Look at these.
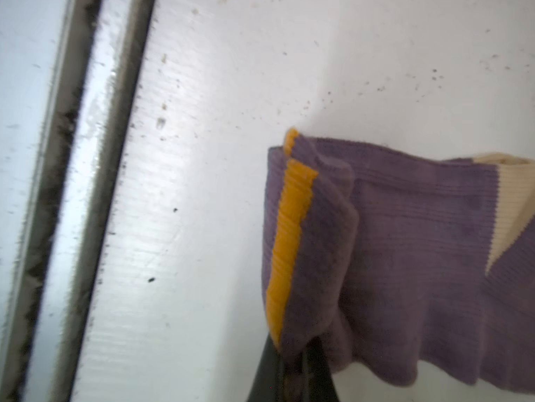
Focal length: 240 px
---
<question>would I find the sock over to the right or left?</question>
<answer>right</answer>
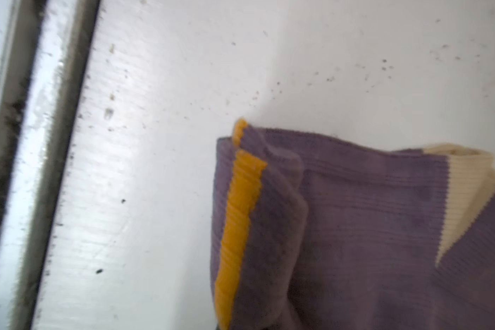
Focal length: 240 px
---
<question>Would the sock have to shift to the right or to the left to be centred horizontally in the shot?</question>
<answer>left</answer>
